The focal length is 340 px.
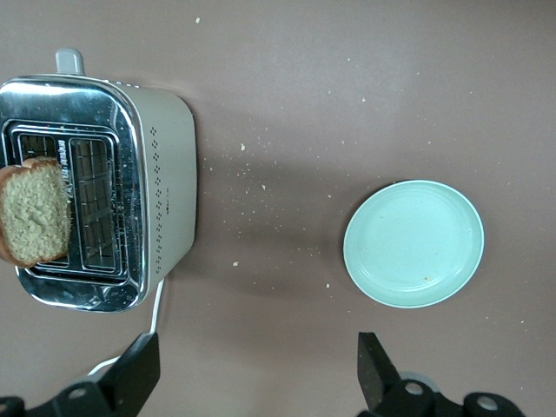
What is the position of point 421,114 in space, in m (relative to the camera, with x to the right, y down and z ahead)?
(0.192, -0.134, 0.457)

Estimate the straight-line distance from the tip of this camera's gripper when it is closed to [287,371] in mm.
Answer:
482

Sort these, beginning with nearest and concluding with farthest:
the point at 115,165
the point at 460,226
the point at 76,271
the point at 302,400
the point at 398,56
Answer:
the point at 115,165 < the point at 76,271 < the point at 398,56 < the point at 460,226 < the point at 302,400

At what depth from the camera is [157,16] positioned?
0.451 m

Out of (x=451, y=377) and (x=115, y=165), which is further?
(x=451, y=377)

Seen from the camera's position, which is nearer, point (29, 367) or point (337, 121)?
point (337, 121)

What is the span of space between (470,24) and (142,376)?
1.686 ft

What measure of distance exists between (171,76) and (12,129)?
213 millimetres

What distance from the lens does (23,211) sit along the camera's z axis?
321 millimetres

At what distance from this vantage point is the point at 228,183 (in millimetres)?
506

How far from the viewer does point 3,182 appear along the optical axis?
301mm

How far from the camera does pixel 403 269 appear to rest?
516mm

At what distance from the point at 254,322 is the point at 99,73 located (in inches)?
17.78

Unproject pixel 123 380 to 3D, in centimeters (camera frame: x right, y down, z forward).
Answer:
(-5.5, 5.9, 11.7)

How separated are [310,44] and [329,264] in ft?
1.044

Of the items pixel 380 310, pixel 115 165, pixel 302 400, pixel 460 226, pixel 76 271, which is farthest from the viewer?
pixel 302 400

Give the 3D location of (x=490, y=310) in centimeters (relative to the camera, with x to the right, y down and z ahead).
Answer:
(33.1, 15.6, 52.8)

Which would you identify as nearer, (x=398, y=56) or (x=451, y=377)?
(x=398, y=56)

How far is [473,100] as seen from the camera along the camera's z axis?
1.467ft

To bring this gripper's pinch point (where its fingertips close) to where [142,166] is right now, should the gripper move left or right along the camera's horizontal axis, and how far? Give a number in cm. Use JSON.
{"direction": "left", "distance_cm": 12.5}

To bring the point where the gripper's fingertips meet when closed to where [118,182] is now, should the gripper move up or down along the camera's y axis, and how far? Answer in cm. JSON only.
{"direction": "up", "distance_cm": 9.1}

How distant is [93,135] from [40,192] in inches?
3.27

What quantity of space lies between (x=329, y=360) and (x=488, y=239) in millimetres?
322

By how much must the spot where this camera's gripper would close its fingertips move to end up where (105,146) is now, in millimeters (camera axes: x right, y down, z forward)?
(-158, -125, 157)

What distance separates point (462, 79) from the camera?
44.1 cm

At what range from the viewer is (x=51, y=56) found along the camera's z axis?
476 millimetres

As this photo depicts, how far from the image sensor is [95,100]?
307mm
